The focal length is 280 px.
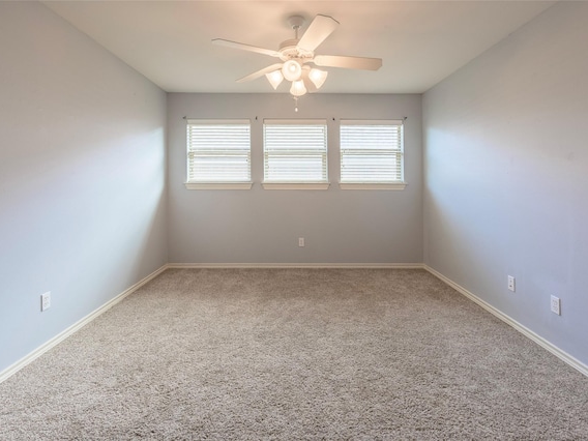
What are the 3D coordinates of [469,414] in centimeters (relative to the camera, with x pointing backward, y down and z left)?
(-137, 95, -86)

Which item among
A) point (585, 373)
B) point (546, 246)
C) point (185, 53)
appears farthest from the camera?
point (185, 53)

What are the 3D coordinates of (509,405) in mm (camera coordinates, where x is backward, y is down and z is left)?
(-1428, 947, -1106)

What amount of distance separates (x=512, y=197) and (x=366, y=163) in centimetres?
188

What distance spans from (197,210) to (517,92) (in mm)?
3639

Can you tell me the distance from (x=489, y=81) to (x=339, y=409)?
9.62 ft

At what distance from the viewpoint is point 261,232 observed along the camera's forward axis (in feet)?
12.8

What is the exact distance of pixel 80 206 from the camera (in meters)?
2.29

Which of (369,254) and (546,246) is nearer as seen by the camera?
(546,246)

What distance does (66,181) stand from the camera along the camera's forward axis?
2145 mm

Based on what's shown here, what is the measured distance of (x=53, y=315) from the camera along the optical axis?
2.03 metres

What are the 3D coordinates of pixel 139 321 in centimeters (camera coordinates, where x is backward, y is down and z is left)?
(-239, 87, 133)

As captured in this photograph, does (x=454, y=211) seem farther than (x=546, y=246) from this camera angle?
Yes

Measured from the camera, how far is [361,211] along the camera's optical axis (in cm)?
388

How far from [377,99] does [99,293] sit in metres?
3.94

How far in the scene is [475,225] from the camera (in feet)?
9.16

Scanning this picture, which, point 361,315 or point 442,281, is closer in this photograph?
point 361,315

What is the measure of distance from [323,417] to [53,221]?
223 centimetres

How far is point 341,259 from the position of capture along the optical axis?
3924mm

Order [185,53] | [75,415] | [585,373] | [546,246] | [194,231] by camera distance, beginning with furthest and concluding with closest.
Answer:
[194,231]
[185,53]
[546,246]
[585,373]
[75,415]

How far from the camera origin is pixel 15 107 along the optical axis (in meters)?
1.73

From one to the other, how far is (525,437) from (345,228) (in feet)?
9.22

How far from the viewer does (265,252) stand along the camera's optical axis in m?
3.92
